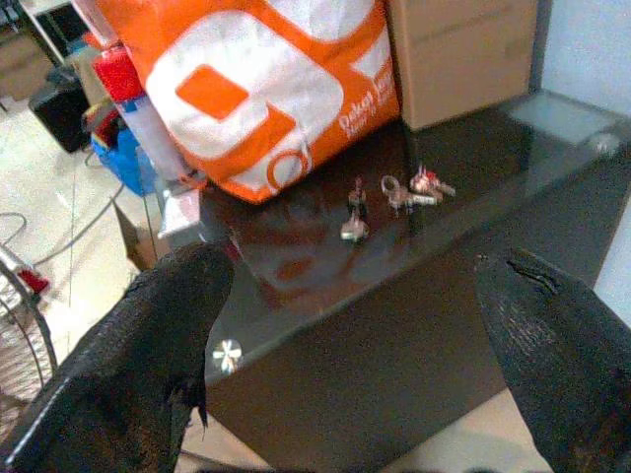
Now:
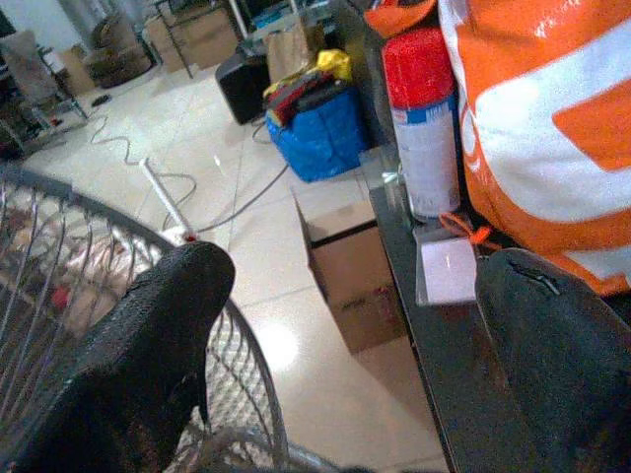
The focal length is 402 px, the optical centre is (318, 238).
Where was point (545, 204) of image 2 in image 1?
[204, 149]
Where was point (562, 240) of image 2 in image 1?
[223, 171]
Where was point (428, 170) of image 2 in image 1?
[156, 147]
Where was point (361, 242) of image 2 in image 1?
hidden
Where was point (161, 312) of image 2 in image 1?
on the gripper
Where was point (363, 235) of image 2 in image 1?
hidden
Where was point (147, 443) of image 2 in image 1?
on the gripper
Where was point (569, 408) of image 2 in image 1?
on the gripper
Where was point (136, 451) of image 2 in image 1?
on the gripper
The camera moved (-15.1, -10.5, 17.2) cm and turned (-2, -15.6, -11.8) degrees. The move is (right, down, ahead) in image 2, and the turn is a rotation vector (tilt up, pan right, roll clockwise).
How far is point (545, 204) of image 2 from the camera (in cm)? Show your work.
Match in image 1: (204, 149)
Lens distortion: small
With the camera's turn undone = (204, 149) rotated by (2, 15.6, 11.8) degrees = (336, 127)
Disparity in x = 336 - 545 = -209 px
Pixels from centre = 336 - 318 = 18 px
Depth = (focal length * move right - pixels from centre * move ahead) / disparity = (402 * (-15.1) - 18 * 17.2) / (-209) = (-6070.2 - 309.6) / (-209) = -6379.8 / (-209) = 30.5 cm
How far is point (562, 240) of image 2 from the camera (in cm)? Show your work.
Match in image 1: (223, 171)
Lens distortion: small
With the camera's turn undone = (223, 171) rotated by (2, 15.6, 11.8) degrees = (350, 151)
Disparity in x = 350 - 562 = -212 px
Pixels from centre = 350 - 318 = 32 px
Depth = (focal length * move right - pixels from centre * move ahead) / disparity = (402 * (-15.1) - 32 * 17.2) / (-212) = (-6070.2 - 550.4) / (-212) = -6620.6 / (-212) = 31.2 cm
